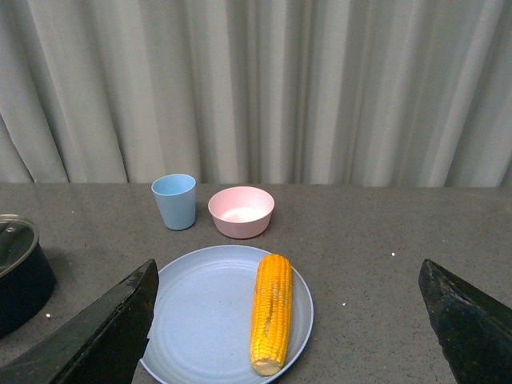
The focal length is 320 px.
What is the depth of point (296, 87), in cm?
65.8
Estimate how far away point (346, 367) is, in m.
0.359
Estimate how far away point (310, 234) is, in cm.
57.9
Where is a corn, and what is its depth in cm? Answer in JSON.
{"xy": [270, 324], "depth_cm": 35.9}
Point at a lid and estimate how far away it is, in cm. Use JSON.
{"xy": [18, 230], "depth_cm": 47.1}
